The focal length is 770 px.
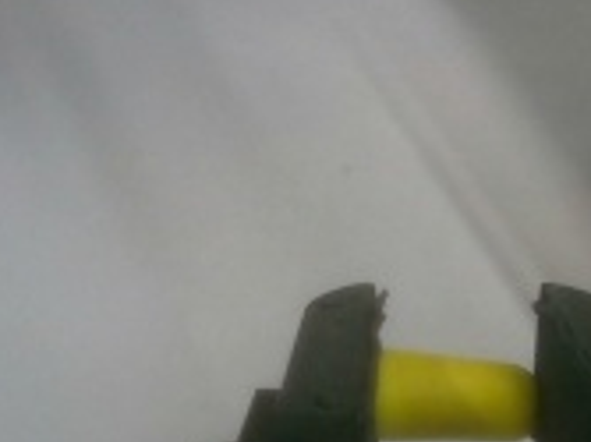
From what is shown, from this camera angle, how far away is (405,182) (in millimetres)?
202

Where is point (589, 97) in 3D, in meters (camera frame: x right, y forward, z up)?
(0.083, 0.212, 0.035)

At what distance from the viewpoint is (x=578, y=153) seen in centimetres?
20.2

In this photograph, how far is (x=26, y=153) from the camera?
0.708 feet

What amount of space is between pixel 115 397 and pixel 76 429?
1.1 centimetres

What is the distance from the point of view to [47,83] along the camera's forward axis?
8.99 inches

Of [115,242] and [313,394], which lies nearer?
[313,394]

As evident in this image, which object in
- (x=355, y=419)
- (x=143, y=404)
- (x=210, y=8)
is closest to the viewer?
(x=355, y=419)

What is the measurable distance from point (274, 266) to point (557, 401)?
0.115 meters

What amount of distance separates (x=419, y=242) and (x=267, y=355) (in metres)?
0.048

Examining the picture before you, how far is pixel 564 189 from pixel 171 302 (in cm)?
10.4

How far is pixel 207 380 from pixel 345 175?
2.55 inches

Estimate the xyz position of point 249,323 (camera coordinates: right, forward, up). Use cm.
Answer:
(-1.0, 18.4, -2.5)

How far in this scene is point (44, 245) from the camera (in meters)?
0.200

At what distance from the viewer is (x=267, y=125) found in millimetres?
215

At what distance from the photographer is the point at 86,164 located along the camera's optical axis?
0.212 m

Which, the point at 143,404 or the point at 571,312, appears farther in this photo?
the point at 143,404

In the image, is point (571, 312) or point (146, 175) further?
point (146, 175)

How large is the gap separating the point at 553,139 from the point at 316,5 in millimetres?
82

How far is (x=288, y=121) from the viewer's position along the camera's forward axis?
0.705 feet

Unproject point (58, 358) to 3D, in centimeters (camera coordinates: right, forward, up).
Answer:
(-5.4, 18.4, -3.2)

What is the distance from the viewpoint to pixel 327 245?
19.4 cm

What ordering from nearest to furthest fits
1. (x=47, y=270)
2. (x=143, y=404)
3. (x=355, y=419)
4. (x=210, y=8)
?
(x=355, y=419) → (x=143, y=404) → (x=47, y=270) → (x=210, y=8)
